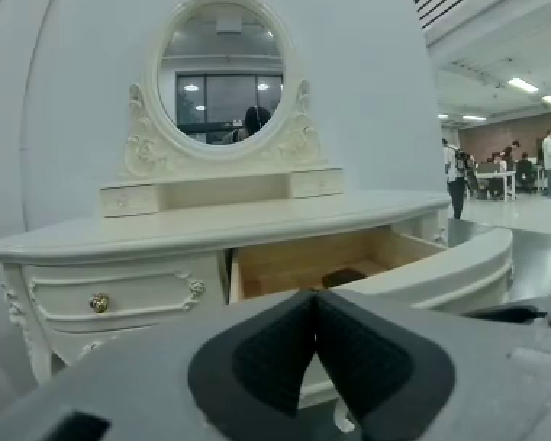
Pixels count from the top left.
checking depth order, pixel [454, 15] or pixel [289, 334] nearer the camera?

Pixel [289, 334], I think.

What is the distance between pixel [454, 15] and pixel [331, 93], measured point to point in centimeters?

The distance is about 327.7 centimetres.

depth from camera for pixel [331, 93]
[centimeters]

I'd say 70.1 centimetres.

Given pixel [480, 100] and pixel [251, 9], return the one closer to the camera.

Pixel [251, 9] is closest.

